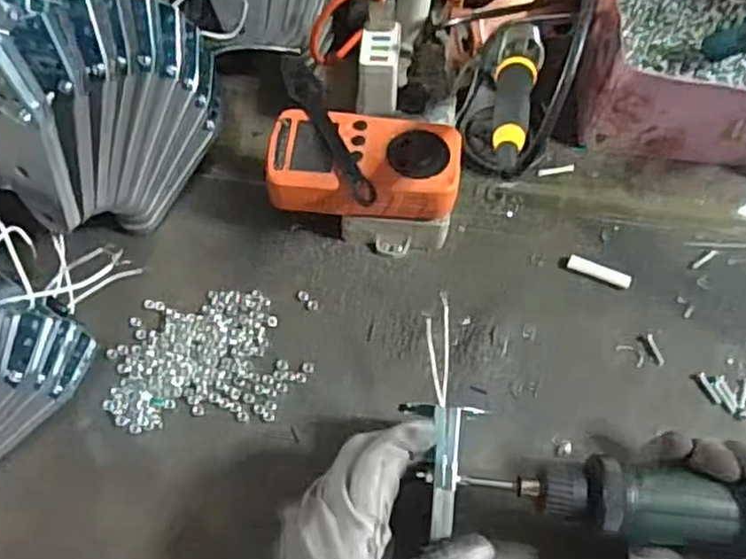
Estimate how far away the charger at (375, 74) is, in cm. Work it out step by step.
Endpoints: (393, 21), (388, 115)
Actual size ≈ 6.8 cm
Size in the image = √((393 − 388)² + (115 − 21)²) = 94 px
Focal length ≈ 690 px
Distance from the camera = focal length × actual size ÷ size in the image = 690 × 6.8 ÷ 94 = 49.9 cm
